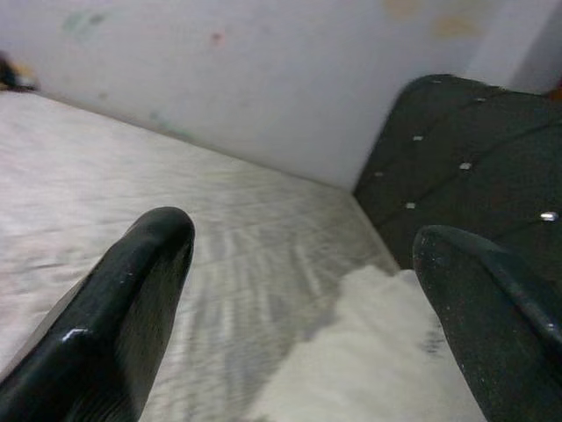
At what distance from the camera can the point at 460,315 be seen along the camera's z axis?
0.269 ft

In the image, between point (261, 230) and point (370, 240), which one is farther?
point (370, 240)

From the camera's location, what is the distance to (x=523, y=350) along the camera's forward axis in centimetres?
6.3

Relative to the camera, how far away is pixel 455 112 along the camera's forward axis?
1.018 m

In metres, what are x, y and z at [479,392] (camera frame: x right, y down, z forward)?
(0.042, 0.039, 0.076)

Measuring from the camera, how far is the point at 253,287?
755 mm

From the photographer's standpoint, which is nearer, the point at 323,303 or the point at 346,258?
the point at 323,303

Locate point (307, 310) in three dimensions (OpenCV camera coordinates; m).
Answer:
(0.054, 0.211, 0.754)

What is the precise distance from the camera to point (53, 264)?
2.015 feet

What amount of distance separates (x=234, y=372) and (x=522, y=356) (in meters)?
0.556

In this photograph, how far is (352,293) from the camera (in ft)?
2.232

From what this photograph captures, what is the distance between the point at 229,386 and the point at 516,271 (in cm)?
54.1

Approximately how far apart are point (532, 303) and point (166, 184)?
1016 mm

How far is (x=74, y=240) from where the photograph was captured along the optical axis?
2.239 ft

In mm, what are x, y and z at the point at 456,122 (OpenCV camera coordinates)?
(488, -246, 995)

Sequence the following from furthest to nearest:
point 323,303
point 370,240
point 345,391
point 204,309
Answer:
1. point 370,240
2. point 323,303
3. point 204,309
4. point 345,391

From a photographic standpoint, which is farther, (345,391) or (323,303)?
(323,303)

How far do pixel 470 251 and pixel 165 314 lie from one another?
7.1 cm

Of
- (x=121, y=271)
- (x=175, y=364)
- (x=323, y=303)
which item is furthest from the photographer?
(x=323, y=303)

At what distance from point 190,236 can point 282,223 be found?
0.955 meters

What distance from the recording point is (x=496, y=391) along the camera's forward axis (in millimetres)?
70

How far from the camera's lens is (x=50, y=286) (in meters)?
0.572
